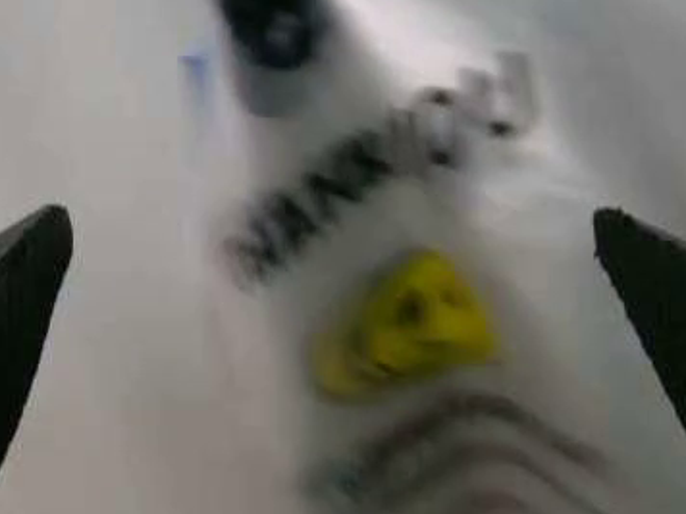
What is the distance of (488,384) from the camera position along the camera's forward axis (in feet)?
1.254

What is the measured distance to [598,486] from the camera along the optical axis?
321mm

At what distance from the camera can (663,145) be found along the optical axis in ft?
1.130

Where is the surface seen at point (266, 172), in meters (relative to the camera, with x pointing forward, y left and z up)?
(0.388, 0.048, 0.040)

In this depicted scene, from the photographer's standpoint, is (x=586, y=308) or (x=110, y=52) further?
(x=110, y=52)

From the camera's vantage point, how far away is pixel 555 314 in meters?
0.305

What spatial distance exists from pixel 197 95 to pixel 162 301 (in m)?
0.154

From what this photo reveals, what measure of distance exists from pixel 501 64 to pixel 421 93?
40mm

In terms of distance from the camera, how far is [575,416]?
31.5 centimetres

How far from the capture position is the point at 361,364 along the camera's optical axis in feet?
1.357

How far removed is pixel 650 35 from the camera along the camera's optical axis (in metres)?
0.327

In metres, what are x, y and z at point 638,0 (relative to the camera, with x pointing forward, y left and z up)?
(0.323, -0.145, 0.095)

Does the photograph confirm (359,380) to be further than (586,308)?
Yes

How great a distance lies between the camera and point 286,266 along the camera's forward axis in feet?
1.311

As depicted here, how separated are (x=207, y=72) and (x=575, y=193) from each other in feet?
0.799

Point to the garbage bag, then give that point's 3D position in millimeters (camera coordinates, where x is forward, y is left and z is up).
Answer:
(424, 328), at (406, -50, -33)

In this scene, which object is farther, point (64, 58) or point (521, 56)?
point (64, 58)

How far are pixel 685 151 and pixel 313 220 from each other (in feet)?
0.662
